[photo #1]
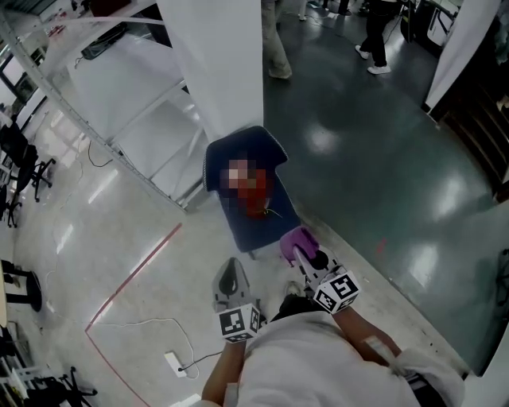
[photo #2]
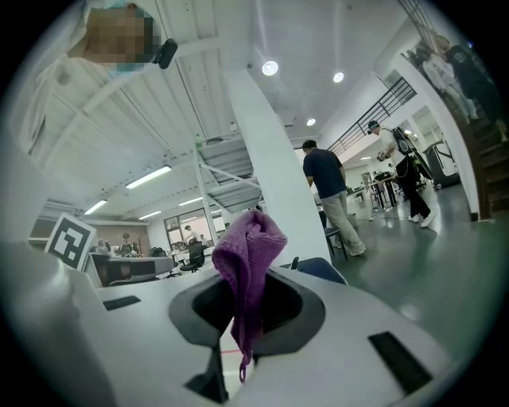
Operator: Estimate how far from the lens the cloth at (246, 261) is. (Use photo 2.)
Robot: about 7.3 centimeters
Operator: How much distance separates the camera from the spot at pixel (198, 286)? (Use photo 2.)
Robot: about 6.3 centimeters
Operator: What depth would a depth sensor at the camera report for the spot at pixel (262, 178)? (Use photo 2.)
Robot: about 73.5 centimeters
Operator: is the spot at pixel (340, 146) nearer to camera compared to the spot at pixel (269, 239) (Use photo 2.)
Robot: no
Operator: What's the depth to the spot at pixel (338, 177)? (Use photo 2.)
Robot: about 117.5 centimeters
